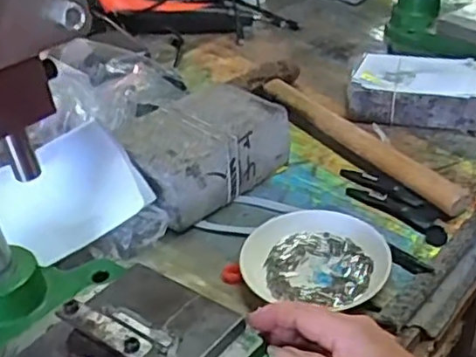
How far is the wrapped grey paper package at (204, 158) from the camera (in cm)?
60.2
